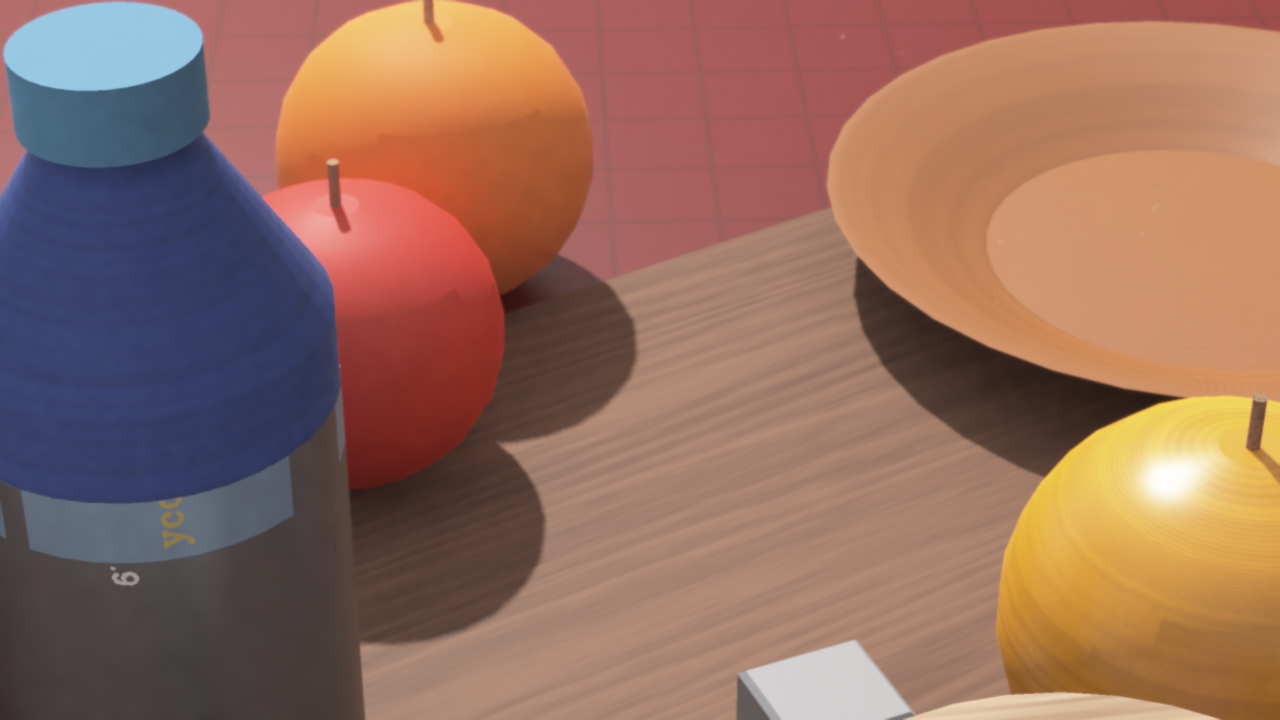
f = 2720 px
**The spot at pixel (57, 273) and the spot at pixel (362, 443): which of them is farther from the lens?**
The spot at pixel (362, 443)

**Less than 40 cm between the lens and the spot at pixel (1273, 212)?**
Nope

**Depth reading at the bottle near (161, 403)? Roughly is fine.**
42 cm

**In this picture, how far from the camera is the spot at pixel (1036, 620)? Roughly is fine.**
47 cm

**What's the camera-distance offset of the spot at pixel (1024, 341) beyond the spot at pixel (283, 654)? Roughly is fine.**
15 cm

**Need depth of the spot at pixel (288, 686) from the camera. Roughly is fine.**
46 cm

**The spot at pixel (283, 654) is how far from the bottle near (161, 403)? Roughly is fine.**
6 cm

